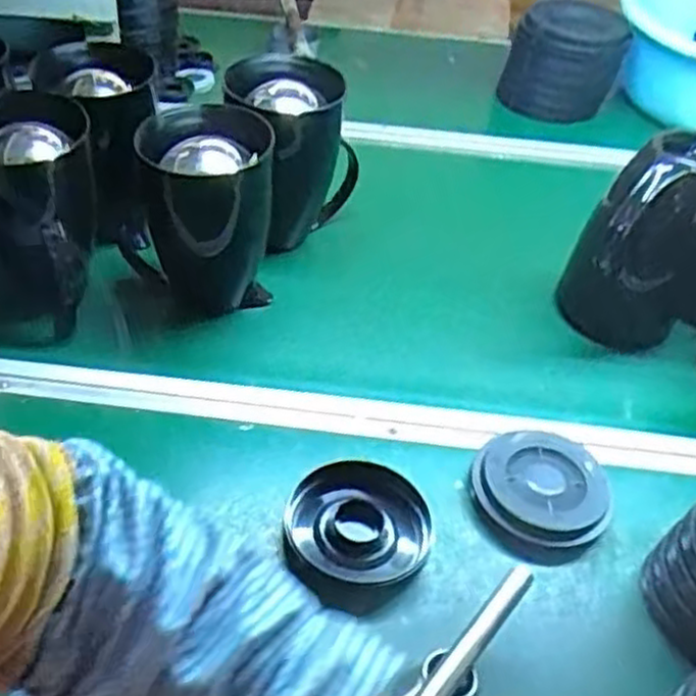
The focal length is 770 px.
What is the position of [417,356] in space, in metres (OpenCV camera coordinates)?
(0.073, 0.011, 0.840)

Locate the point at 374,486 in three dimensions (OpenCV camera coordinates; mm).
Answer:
(22, 122, 678)

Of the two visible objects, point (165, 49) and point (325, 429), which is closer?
point (325, 429)

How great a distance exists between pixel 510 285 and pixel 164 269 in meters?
0.409

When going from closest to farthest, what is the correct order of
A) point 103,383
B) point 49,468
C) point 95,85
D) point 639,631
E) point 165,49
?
point 49,468
point 639,631
point 103,383
point 95,85
point 165,49

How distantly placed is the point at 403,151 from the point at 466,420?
48.0cm

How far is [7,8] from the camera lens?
1013 millimetres

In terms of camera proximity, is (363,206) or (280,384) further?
(363,206)

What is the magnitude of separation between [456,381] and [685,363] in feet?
0.846

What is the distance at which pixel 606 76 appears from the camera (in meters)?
1.243

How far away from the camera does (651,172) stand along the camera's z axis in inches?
30.69

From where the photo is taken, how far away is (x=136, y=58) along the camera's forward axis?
0.856m

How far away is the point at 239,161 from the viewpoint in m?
0.757

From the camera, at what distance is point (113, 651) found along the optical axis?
0.324m

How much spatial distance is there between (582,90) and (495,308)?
515 millimetres

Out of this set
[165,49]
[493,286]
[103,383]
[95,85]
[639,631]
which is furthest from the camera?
[165,49]

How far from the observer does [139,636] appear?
0.323 meters

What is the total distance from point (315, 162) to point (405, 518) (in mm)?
436

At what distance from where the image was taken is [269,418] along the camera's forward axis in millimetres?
740

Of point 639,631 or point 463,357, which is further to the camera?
point 463,357

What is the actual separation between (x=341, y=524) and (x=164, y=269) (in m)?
0.395

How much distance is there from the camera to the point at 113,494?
35.0cm

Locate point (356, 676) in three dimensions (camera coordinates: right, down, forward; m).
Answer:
(0.004, 0.146, 0.335)
